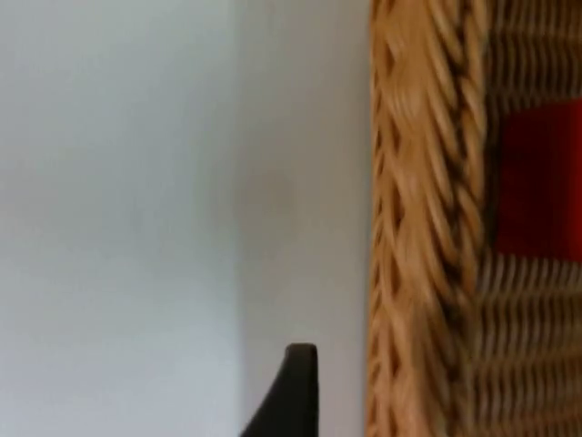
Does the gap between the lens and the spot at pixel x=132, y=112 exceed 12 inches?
no
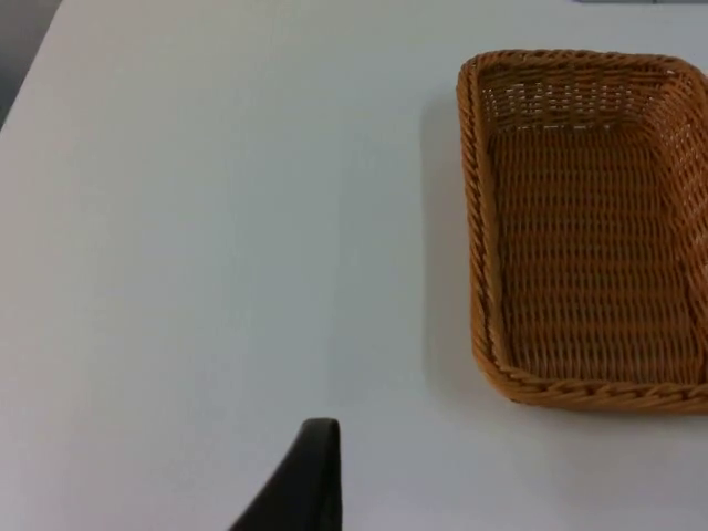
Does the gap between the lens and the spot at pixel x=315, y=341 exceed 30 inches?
no
